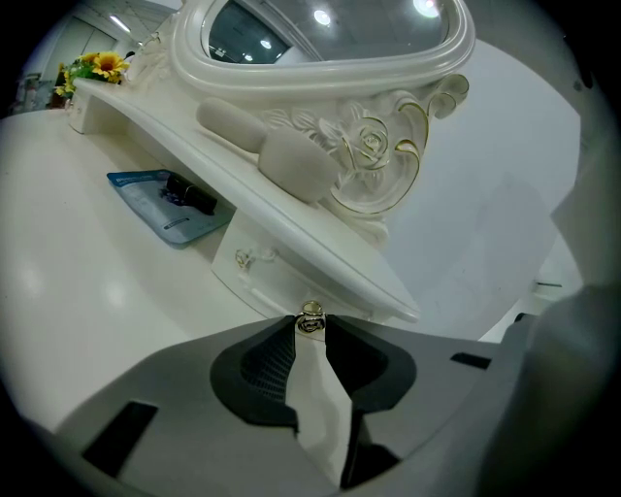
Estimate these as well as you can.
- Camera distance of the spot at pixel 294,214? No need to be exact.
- 9 cm
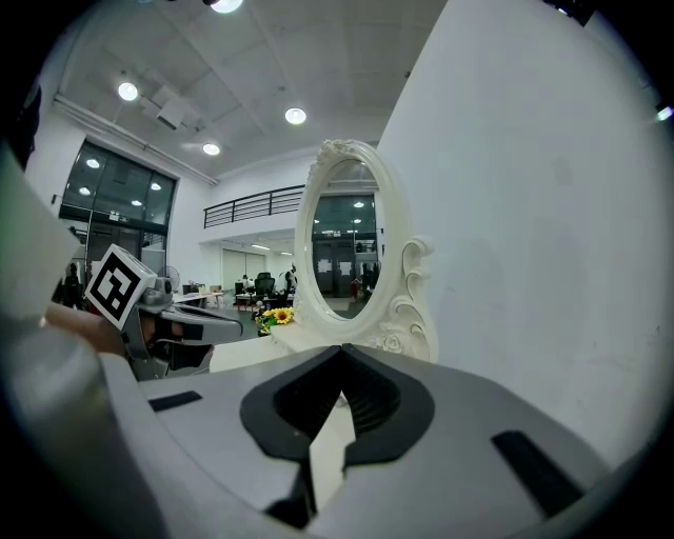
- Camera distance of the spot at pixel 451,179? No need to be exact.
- 58 cm
